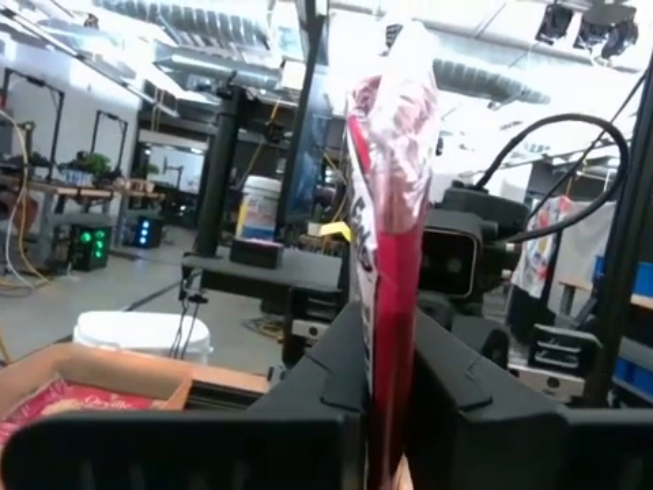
Give the depth of the surface at (268, 338) relative to the camera. Answer in a sentence. That's 3.42 m.
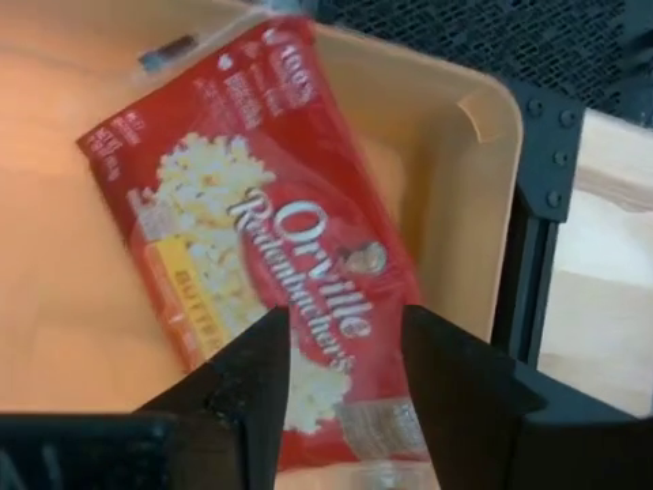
Give the depth of the surface at (119, 448) relative to the camera. Answer in a sentence. That's 0.03 m.
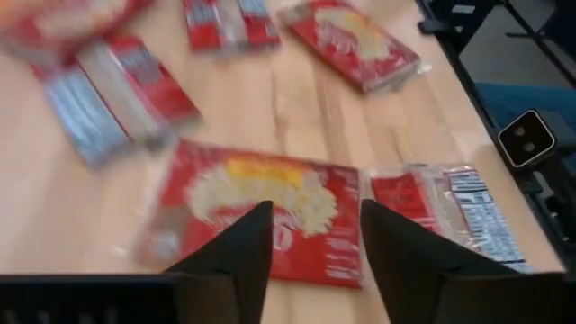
Give the depth of the surface at (86, 158) relative to the camera. Answer in a sentence. That's 0.25 m.
